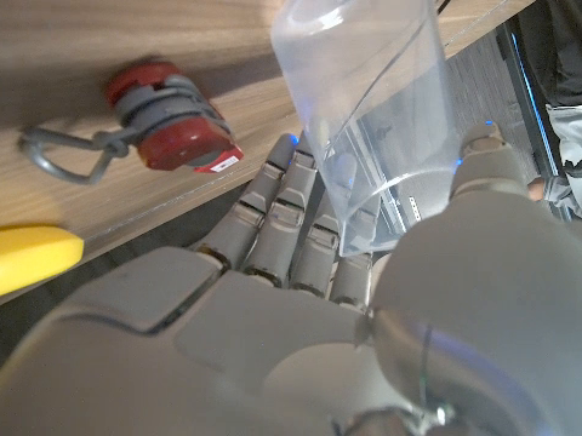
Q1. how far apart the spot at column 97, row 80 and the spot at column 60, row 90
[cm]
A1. Around 1.1 centimetres, point to point.

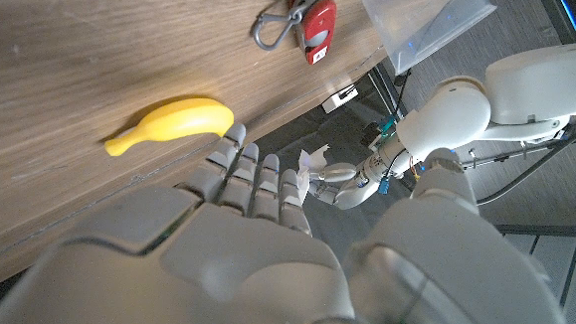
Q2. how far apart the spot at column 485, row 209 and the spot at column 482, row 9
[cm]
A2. Around 244.5 centimetres, point to point.

